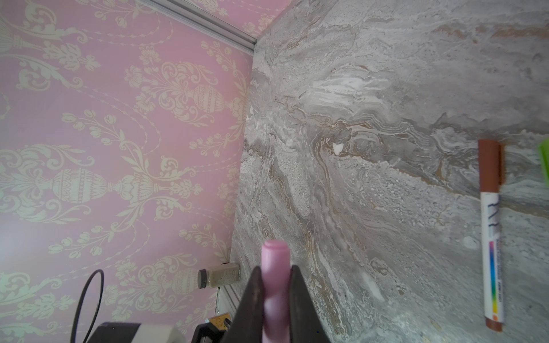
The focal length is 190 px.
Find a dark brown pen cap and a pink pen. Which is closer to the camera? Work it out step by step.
Dark brown pen cap: pixel (490, 149), depth ≈ 16.0 cm
Pink pen: pixel (275, 250), depth ≈ 7.9 cm
Depths: 7.9 < 16.0
Answer: pink pen
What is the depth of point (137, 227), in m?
0.547
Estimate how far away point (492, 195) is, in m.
0.157
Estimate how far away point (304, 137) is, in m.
0.373
